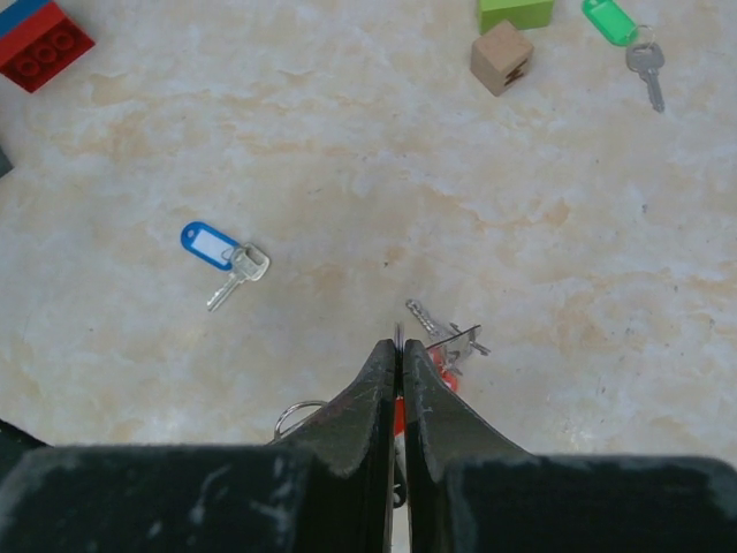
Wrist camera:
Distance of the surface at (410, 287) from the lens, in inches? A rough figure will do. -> 13 in
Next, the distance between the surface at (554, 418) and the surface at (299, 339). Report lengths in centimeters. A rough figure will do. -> 17 cm
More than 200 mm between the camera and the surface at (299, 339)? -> yes
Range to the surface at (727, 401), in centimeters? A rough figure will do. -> 28 cm
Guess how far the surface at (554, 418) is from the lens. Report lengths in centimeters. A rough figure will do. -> 30 cm
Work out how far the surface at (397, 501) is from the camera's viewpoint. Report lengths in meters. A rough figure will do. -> 0.08 m
